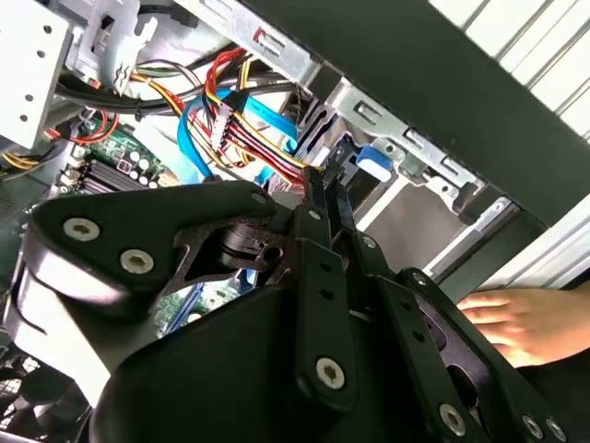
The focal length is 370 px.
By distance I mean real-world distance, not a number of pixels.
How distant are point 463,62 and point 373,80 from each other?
33mm

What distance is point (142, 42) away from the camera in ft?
0.766

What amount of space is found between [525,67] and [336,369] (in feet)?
1.111

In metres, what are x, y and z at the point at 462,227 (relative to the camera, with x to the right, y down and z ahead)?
(0.086, 0.004, 0.185)

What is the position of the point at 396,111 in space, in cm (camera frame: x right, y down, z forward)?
(4.1, -4.3, 14.5)

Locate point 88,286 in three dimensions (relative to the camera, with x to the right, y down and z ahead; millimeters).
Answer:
(-37, 12, 65)

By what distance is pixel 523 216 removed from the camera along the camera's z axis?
6.64 inches

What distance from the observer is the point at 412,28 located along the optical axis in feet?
0.424

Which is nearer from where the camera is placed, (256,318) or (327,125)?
(256,318)

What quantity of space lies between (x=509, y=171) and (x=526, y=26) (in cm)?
20.5

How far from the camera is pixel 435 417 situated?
65 mm

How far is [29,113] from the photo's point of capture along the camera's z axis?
0.155m

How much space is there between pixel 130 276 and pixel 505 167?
15.5cm

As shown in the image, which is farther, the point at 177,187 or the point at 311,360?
the point at 177,187

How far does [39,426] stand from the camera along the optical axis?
12.59 inches

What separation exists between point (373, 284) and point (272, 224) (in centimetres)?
3.6

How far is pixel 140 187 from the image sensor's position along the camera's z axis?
1.084ft

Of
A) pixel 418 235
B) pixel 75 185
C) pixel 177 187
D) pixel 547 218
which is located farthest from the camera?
pixel 75 185

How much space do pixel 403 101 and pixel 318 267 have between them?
86 millimetres

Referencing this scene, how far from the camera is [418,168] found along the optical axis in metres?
0.181

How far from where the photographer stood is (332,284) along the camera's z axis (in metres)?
0.088

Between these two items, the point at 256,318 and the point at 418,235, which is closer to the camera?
the point at 256,318

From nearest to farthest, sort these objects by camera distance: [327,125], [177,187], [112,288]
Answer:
[112,288]
[177,187]
[327,125]
